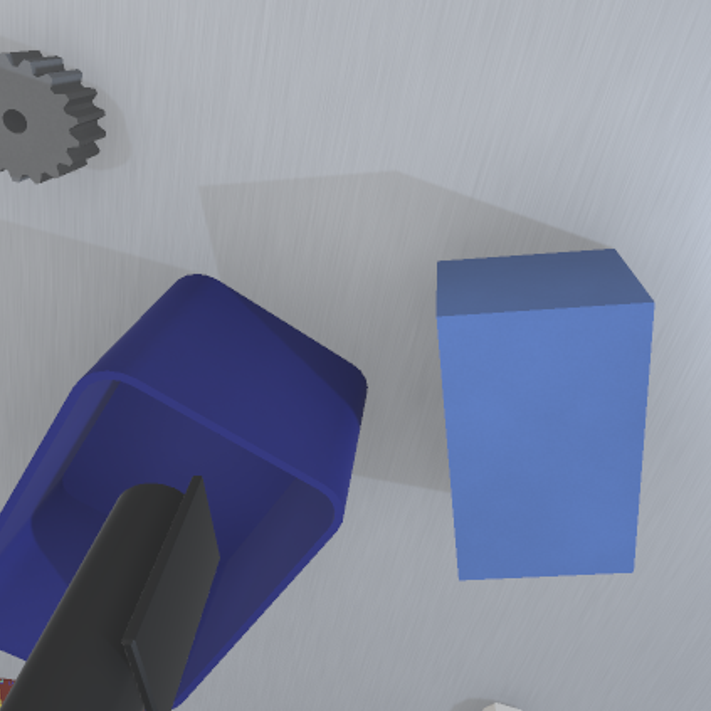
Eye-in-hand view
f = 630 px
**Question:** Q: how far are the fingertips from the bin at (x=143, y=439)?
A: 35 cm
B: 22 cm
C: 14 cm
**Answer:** C

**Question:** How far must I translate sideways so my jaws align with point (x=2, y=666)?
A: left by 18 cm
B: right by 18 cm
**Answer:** A

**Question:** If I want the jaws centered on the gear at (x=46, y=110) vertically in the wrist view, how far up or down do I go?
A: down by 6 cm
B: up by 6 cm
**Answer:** B

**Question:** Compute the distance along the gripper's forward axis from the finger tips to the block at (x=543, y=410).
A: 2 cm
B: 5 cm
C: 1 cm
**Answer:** B

